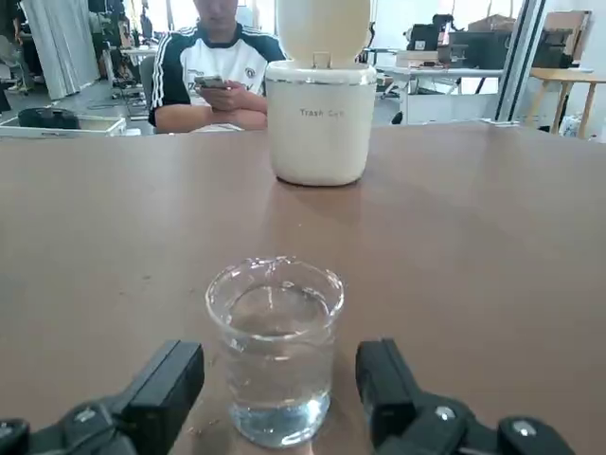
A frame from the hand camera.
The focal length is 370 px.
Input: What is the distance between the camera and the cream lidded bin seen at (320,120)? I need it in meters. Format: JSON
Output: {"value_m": 0.409}
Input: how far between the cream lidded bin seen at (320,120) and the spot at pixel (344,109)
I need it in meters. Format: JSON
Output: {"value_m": 0.029}
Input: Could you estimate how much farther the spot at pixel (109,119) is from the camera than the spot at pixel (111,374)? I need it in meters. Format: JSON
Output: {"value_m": 1.514}
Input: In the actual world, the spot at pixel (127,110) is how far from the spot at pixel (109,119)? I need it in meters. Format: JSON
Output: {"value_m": 3.754}
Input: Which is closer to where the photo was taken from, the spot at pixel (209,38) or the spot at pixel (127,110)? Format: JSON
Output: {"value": "spot at pixel (209,38)"}
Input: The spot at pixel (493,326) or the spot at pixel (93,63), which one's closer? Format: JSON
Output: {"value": "spot at pixel (493,326)"}
